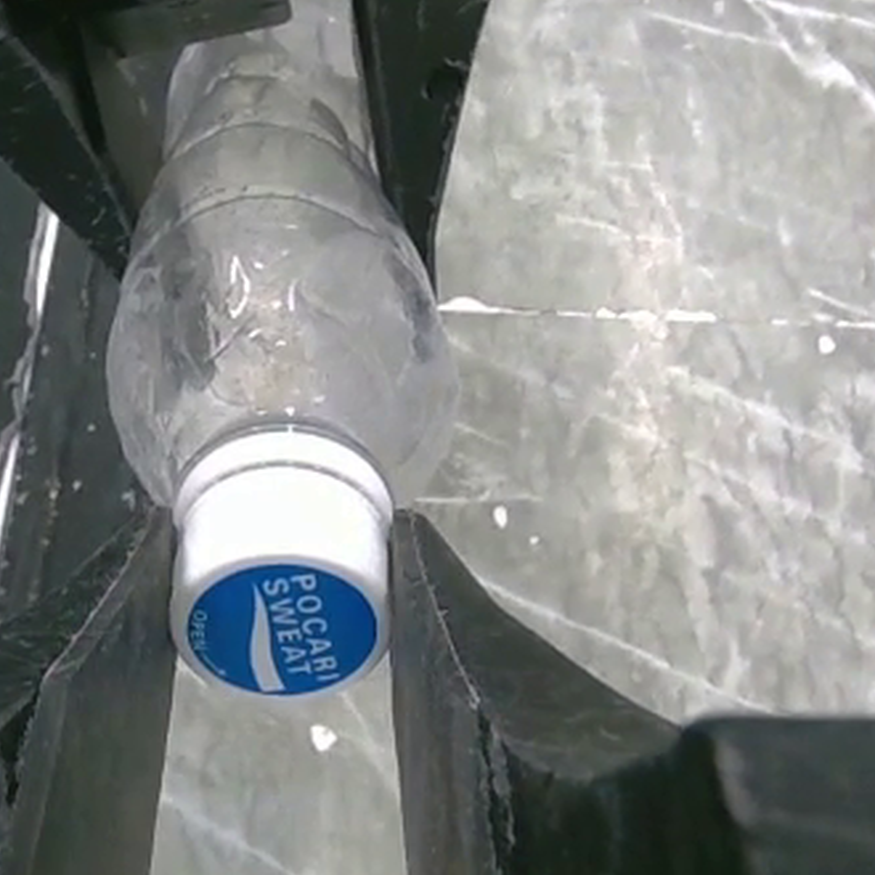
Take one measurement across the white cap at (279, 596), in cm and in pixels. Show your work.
Real span ≈ 3.5 cm
Endpoints: (275, 693), (286, 430)
Span in the image = √((286 - 275)² + (693 - 430)²) = 263 px
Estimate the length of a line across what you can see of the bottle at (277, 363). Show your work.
Real span ≈ 5.7 cm
Endpoints: (111, 409), (439, 320)
Span in the image = √((439 - 111)² + (409 - 320)²) = 340 px
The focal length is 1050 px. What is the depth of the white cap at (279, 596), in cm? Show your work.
Distance = focal length · real span / span in the image = 1050 · 3.5 / 263 = 14.0 cm
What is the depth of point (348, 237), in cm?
16.9
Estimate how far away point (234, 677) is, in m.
0.138
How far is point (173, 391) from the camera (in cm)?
16.1
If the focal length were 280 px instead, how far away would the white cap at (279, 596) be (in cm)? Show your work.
Distance = focal length · real span / span in the image = 280 · 3.5 / 263 = 3.7 cm
